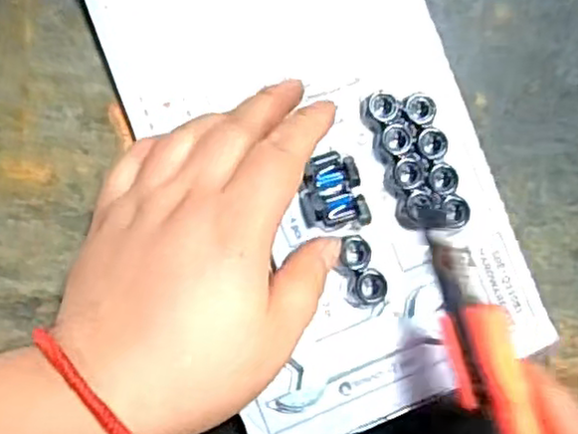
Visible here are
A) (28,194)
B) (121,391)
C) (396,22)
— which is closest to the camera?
(121,391)

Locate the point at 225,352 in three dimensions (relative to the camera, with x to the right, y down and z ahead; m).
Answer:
(-0.022, 0.046, 0.235)

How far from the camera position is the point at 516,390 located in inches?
10.20

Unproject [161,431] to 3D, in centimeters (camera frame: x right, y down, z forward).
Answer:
(-4.3, 7.2, 23.3)

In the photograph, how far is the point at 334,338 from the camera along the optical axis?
315 mm

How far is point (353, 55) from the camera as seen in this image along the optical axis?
33.1cm

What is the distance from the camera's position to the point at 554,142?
345 millimetres

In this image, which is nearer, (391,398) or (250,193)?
(250,193)

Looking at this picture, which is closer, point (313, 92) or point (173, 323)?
point (173, 323)

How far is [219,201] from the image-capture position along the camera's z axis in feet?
0.81

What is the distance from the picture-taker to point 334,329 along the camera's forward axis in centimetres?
31.6

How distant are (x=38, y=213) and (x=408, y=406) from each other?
7.39 inches

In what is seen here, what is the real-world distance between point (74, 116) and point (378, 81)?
0.468 ft

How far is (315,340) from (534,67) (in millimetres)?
173

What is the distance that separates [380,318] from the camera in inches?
12.55

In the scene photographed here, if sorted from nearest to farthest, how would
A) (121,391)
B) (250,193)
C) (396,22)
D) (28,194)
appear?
(121,391), (250,193), (28,194), (396,22)

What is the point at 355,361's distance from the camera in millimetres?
316

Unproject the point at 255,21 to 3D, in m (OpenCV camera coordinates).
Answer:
(-0.016, -0.091, 0.321)

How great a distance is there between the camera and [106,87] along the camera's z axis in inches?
12.30

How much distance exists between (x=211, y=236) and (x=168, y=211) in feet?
0.08

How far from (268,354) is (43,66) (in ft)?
0.55

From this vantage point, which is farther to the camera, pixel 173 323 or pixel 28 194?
pixel 28 194

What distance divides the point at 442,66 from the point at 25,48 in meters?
0.19
